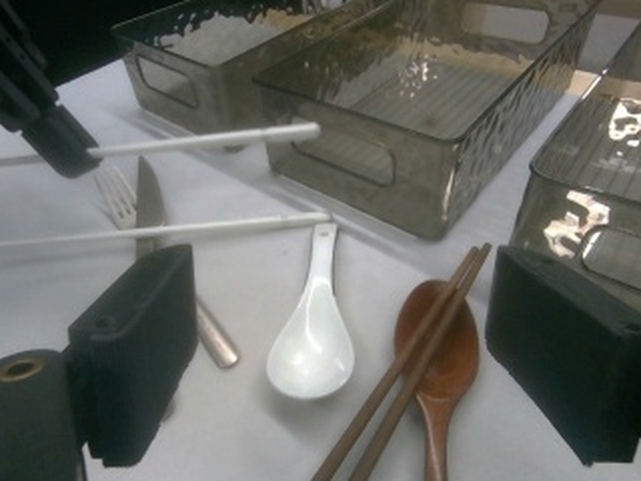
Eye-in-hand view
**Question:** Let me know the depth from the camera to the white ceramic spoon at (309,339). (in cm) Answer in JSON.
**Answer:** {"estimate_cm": 22.5}

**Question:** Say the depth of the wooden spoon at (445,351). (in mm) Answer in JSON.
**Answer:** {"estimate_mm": 215}

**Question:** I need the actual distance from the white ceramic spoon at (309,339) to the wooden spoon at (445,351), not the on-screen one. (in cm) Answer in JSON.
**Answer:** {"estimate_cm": 6.8}

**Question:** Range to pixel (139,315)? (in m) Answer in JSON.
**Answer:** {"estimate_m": 0.066}

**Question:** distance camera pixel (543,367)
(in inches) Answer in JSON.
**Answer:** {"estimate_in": 3.4}

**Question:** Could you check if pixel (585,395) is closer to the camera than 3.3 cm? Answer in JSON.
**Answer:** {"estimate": false}

